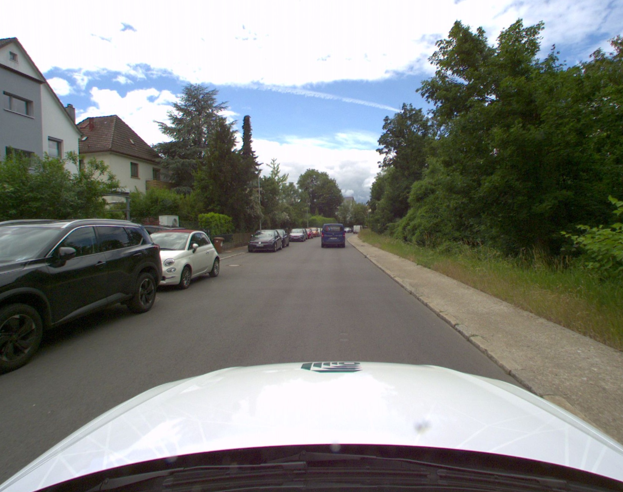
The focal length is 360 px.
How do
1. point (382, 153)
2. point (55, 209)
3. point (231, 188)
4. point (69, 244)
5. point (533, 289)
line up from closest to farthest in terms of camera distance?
point (533, 289) < point (69, 244) < point (55, 209) < point (231, 188) < point (382, 153)

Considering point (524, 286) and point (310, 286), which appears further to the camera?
point (310, 286)

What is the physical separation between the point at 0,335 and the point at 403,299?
6.41 meters

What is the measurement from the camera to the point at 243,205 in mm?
26095

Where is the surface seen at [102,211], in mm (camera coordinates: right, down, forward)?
(-6071, -1017, 10712)

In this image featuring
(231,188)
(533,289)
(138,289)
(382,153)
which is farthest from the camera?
(382,153)

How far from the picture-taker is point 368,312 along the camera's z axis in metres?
6.54

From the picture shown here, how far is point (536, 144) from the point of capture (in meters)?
12.2

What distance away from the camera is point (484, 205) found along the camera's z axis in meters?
13.0

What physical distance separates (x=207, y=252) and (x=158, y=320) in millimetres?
4802

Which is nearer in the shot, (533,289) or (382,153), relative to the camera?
(533,289)

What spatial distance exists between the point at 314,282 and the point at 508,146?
8012 mm

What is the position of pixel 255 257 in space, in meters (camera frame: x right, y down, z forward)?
(-2.90, 0.59, 19.20)

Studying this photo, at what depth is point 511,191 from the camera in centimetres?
1231

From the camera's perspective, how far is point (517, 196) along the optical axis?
12348 mm

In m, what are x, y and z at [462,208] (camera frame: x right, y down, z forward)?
(5.64, -1.39, 13.16)

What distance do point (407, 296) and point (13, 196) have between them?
901 centimetres

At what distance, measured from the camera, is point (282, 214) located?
52.5 metres

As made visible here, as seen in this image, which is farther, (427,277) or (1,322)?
(427,277)

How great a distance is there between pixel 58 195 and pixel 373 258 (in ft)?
41.9

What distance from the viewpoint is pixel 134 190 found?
35.6 metres

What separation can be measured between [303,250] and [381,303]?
17.9 metres

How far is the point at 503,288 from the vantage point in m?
6.98
